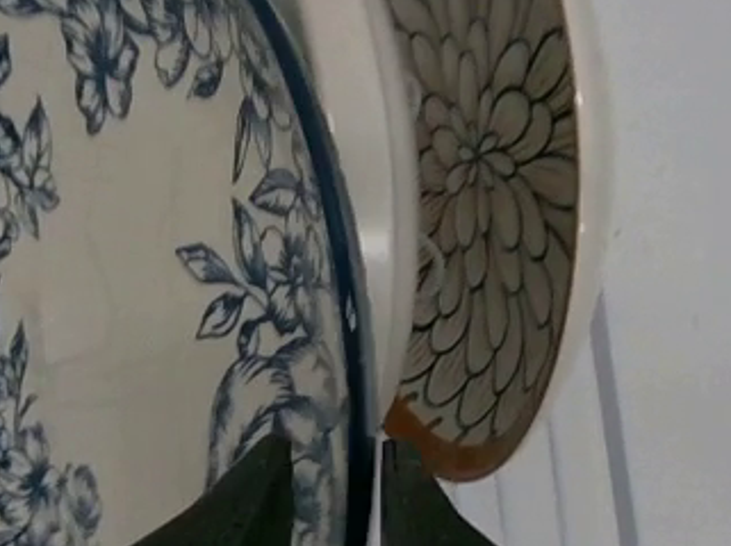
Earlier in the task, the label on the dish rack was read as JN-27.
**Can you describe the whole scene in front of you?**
A cream plate with blue flowers and a dark blue rim fills the left side, with a plain white curved piece of dishware beside it. To the right is a dish with a brown petal pattern, against a white background. My dark gripper fingertips show at the bottom, near the blue rim.

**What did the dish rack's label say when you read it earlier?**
The dish rack's label said JN-27.

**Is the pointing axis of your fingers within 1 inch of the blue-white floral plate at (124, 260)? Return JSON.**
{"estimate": false}

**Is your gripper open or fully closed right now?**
Partly open, with a gap

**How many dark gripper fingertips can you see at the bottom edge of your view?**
I can see two dark fingertips.

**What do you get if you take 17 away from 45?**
28

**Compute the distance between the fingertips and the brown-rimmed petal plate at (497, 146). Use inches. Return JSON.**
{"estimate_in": 6.4}

